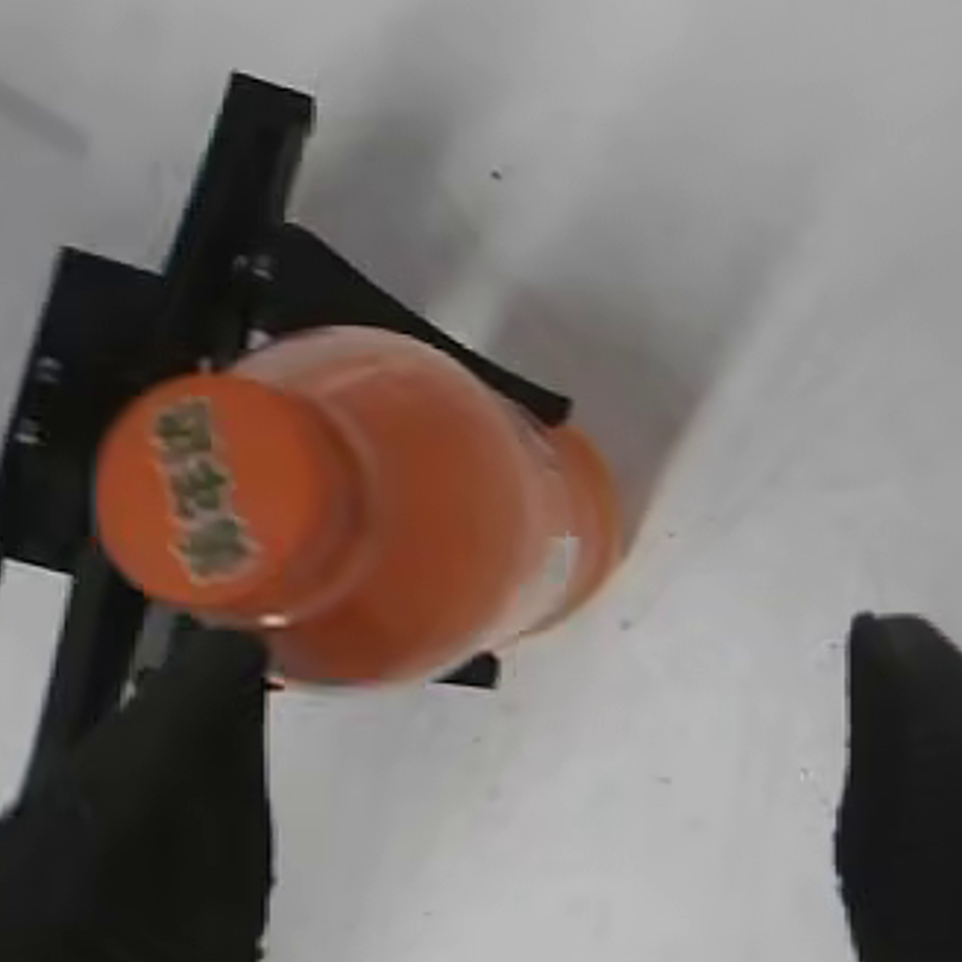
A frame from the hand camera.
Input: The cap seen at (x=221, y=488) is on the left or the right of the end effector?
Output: Left
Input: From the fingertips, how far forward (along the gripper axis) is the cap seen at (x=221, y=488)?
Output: 0.060 m
